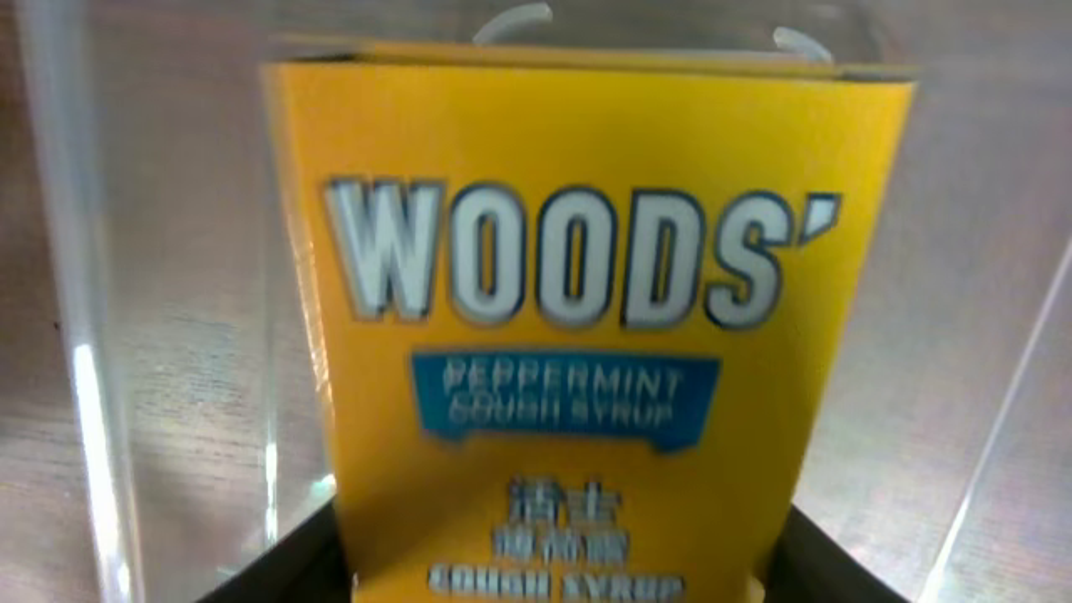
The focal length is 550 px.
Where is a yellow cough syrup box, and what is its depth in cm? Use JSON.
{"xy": [582, 223], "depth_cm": 5.7}
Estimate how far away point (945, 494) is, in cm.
15.5
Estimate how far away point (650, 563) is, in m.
0.070
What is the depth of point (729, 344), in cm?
6.0
